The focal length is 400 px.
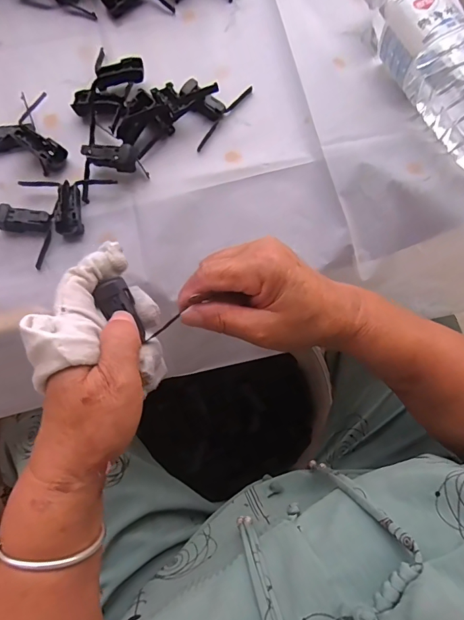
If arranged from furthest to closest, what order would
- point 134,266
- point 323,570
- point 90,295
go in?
point 134,266
point 90,295
point 323,570

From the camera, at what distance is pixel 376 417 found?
407 mm

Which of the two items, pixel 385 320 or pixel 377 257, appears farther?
pixel 377 257

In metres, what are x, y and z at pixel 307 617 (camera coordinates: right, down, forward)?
(0.037, 0.151, 0.185)

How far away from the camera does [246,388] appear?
0.557 metres

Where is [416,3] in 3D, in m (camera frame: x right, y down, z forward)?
(0.160, -0.264, 0.350)

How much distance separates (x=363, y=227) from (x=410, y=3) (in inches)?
7.64

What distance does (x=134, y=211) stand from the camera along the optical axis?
0.372 m

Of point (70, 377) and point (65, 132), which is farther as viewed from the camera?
point (65, 132)

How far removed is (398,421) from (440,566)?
226 millimetres

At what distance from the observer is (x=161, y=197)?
1.235 feet

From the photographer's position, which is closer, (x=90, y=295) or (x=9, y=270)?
(x=90, y=295)

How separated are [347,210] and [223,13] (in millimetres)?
254

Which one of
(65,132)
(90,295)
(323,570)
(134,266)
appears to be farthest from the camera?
(65,132)

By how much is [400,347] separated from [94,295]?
0.211 m

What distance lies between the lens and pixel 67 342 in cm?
22.3

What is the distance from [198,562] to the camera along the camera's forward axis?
0.298 m

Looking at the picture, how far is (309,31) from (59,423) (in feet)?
1.407

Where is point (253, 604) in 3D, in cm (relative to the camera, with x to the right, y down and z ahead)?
(1.1, 15.4, 20.0)

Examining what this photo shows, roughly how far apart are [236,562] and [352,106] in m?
0.396

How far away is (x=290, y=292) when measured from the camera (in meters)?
0.250

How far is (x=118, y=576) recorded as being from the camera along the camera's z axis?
0.360 meters

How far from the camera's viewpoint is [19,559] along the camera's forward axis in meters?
0.216
